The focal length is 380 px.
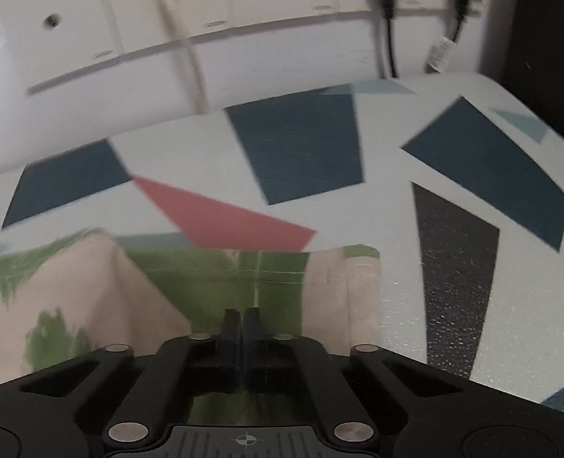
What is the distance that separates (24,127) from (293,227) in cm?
21.9

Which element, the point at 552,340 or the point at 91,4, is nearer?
the point at 552,340

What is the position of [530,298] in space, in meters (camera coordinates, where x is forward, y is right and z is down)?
(0.168, 0.129, 0.035)

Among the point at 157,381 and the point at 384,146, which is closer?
the point at 157,381

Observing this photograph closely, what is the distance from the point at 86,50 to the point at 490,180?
0.284 meters

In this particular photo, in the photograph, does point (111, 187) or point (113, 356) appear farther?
point (111, 187)

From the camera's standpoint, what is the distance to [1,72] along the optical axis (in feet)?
0.682

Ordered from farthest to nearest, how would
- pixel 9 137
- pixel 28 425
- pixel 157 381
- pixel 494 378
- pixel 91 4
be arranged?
pixel 9 137, pixel 91 4, pixel 494 378, pixel 157 381, pixel 28 425

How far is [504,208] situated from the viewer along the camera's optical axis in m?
0.209

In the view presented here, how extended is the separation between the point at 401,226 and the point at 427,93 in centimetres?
15.4

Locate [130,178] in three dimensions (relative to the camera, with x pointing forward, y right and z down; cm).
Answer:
(24.4, -10.0, -3.4)

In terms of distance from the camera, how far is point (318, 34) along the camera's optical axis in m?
0.277

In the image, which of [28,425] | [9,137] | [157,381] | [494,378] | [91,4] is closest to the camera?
[28,425]

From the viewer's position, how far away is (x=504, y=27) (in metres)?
0.313

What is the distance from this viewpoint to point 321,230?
8.04 inches

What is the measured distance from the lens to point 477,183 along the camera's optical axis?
22.4 cm

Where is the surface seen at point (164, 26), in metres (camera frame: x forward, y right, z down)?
(0.234, -0.078, -0.141)

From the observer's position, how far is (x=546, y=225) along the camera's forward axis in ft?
0.653

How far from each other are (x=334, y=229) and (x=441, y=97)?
6.90 inches

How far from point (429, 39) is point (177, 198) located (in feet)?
0.866

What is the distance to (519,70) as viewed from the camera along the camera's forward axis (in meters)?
0.295

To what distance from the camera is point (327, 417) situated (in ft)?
0.206

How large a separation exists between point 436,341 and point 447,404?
10.2cm
